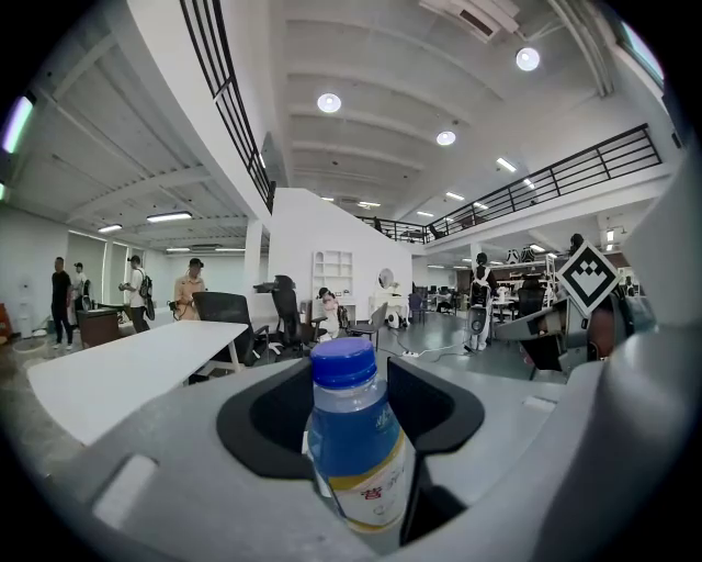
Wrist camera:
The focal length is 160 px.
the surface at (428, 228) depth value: 7.22 meters
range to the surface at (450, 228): 6.13 meters
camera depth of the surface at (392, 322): 4.02 meters
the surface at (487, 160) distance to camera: 4.67 meters
